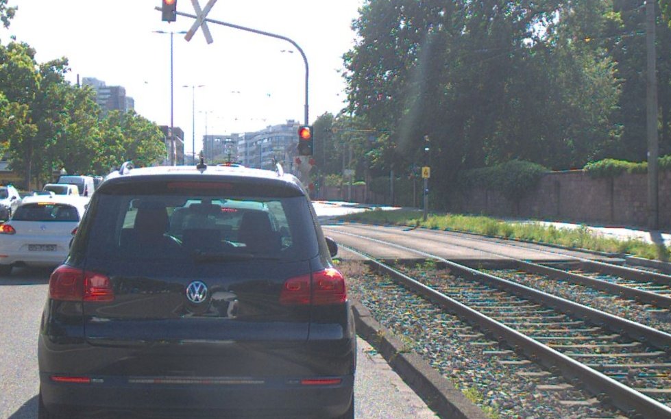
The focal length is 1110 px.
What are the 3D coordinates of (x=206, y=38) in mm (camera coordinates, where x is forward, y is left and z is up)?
(28833, 3378, 4281)

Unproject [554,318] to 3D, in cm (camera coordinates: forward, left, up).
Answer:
(1409, -273, -129)

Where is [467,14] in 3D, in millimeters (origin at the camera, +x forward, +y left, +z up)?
(69995, -8291, 11677)

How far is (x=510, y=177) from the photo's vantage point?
54.6m

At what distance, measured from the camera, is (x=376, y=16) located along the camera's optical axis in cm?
7069

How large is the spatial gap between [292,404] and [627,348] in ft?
21.9

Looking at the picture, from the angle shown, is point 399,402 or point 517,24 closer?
point 399,402

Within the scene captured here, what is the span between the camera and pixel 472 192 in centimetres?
6656

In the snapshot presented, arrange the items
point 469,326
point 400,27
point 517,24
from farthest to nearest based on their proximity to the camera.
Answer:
point 400,27, point 517,24, point 469,326

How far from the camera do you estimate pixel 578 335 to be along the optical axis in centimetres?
1248

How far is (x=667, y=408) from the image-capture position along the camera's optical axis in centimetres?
837

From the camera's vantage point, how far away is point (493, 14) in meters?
72.8

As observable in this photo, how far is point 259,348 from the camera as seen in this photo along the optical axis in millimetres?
5776

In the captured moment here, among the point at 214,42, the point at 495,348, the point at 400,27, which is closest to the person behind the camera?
the point at 495,348

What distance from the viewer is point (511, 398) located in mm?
8401

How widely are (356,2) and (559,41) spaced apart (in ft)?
49.8

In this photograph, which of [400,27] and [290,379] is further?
[400,27]

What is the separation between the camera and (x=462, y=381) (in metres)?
9.15

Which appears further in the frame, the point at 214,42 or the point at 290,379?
the point at 214,42

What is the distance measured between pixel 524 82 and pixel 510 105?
4.79 feet

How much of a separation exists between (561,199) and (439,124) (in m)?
20.5

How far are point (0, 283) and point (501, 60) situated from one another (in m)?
52.6

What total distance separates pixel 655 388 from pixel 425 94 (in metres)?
63.5
